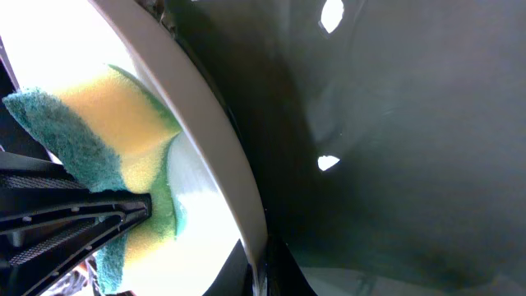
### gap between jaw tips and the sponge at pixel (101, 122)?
Approximately 7.4 centimeters

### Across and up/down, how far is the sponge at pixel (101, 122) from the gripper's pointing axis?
Left 6.0 centimeters, up 3.8 centimeters

